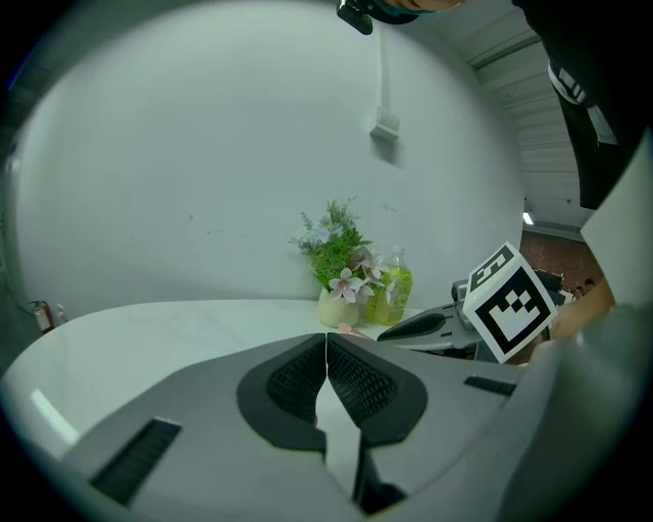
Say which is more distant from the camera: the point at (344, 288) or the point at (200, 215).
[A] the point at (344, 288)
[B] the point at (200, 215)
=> [B] the point at (200, 215)
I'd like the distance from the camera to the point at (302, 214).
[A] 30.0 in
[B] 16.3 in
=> [B] 16.3 in
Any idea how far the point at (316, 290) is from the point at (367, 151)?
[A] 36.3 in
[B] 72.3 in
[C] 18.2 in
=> [C] 18.2 in
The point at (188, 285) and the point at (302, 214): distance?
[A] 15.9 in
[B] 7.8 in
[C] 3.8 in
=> [A] 15.9 in
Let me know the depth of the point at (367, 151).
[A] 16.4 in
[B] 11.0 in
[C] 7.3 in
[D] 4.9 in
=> [A] 16.4 in
